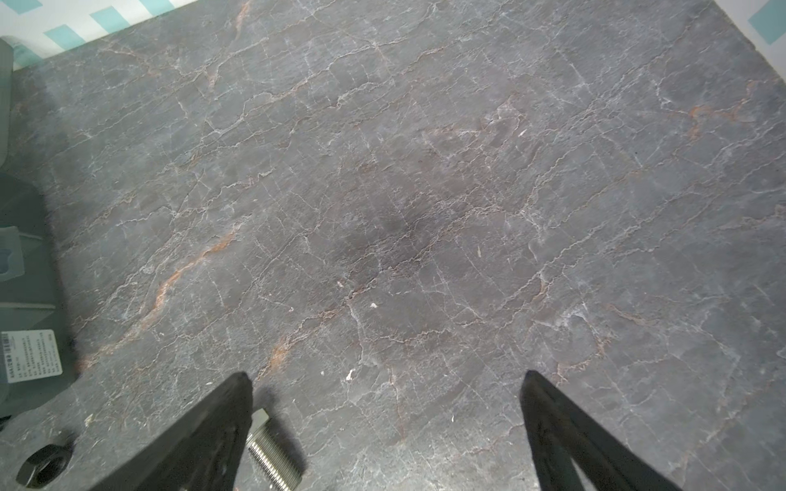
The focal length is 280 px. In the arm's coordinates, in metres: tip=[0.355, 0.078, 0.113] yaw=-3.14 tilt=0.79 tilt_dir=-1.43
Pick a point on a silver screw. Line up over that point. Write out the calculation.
Silver screw: at (279, 469)
Spot straight below the gripper: (404, 360)
Error right in the image: about -0.078 m
Error up in the image: about -0.059 m
Image right, in the arm's axes = (cos(yaw), sin(yaw)) = (cos(-3.14), sin(-3.14)) = (-1.000, -0.002)
Image up, in the arm's axes = (-sin(yaw), cos(yaw)) = (0.002, -1.000)
Move = error right * image right + error up * image up = -0.078 * (-1.000, -0.002) + (-0.059) * (0.002, -1.000) = (0.078, 0.059) m
Goal = tip + move = (0.355, 0.078) + (0.078, 0.059) = (0.433, 0.137) m
Length of the move = sqrt(0.078^2 + 0.059^2) = 0.098 m
Lined up to begin with (within 0.02 m)? 0.098 >= 0.02, so no
